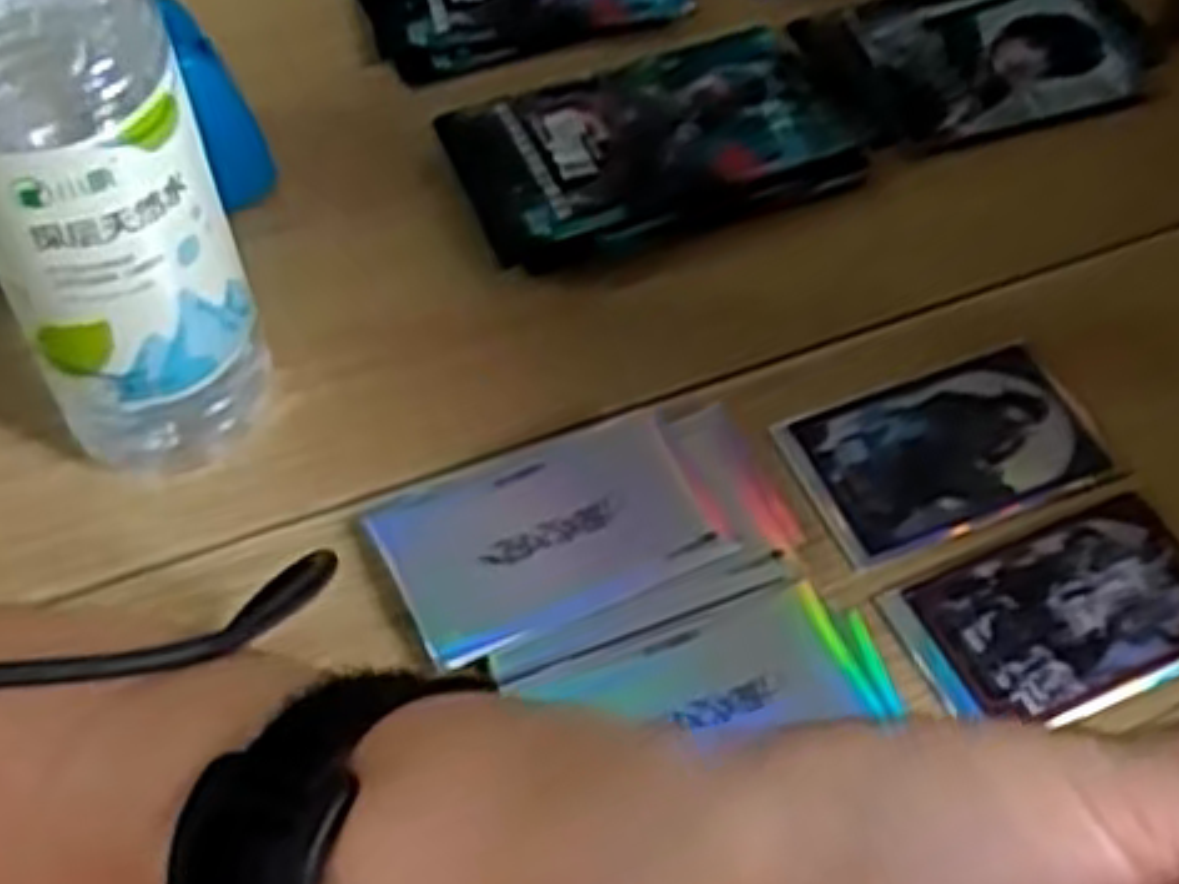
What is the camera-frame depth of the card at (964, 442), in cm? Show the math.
Opposite edges: (812, 502), (1079, 411)
True size across the line of sight ~ 8.7 cm
Size in pixels = sqrt((1079 - 812)**2 + (502 - 411)**2) = 282 px
Focal length ~ 1500 px
Distance from the camera = focal length * true size / size in pixels = 1500 * 8.7 / 282 = 46.3 cm
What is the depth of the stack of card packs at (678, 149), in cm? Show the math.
Opposite edges: (468, 204), (840, 102)
True size across the line of sight ~ 13.5 cm
Size in pixels = sqrt((840 - 468)**2 + (204 - 102)**2) = 386 px
Distance from the camera = focal length * true size / size in pixels = 1500 * 13.5 / 386 = 52.5 cm
